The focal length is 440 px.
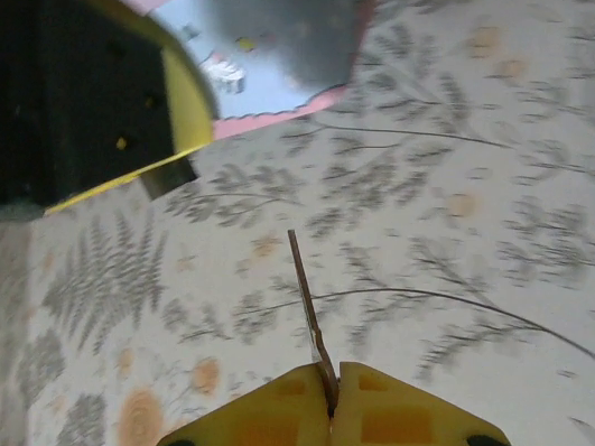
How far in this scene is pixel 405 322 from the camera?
15.9cm

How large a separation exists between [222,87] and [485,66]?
0.103m

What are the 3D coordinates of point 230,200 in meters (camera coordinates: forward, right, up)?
(0.242, -0.036, 0.012)

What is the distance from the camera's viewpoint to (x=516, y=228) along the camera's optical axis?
0.142 meters

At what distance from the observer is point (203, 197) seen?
0.846 ft

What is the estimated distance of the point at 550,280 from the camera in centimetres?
13.2

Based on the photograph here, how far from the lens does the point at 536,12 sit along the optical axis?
0.157 metres

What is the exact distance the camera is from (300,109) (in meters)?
0.176

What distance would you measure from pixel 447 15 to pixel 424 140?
5.7 centimetres

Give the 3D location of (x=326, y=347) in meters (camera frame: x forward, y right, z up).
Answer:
(0.177, 0.012, -0.051)

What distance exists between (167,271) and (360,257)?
0.131m

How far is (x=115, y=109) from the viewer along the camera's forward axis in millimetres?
132

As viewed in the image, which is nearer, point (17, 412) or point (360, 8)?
point (360, 8)

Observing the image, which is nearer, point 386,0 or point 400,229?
point 400,229

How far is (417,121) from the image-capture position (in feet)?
0.584

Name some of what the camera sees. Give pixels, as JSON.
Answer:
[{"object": "key", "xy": [307, 302]}, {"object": "tin", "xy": [276, 44]}]

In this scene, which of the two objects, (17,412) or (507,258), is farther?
(17,412)

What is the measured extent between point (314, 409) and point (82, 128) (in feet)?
0.327
